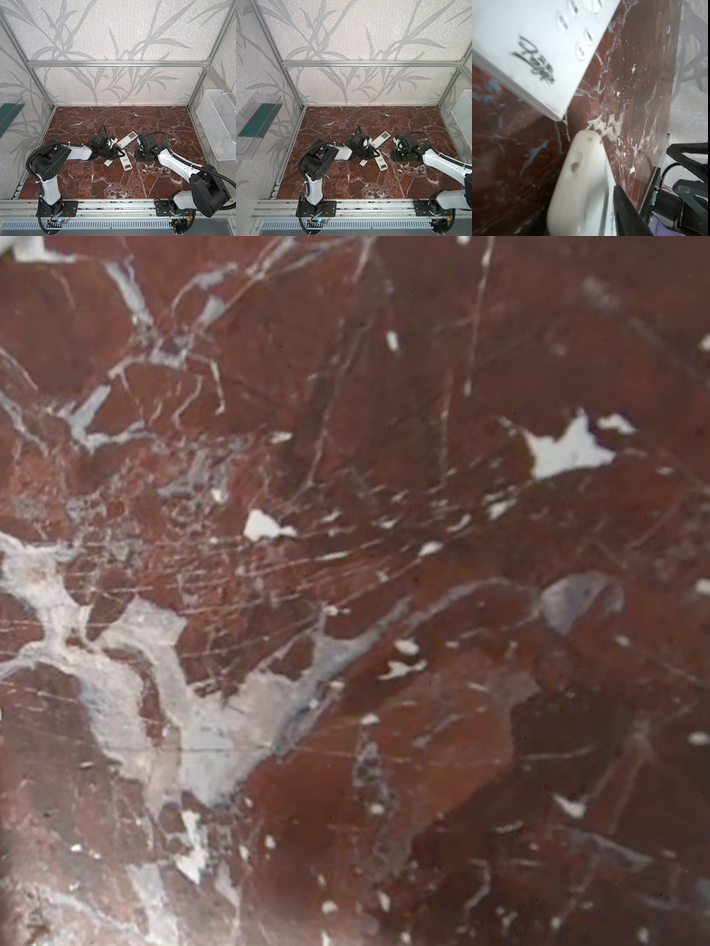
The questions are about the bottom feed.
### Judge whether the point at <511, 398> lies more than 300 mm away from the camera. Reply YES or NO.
NO

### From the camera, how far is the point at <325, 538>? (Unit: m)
0.148 m

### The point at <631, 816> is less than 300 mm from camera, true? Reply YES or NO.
YES

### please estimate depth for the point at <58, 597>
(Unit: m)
0.147 m

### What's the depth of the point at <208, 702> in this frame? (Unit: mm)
147 mm

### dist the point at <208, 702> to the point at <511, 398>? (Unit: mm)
71 mm

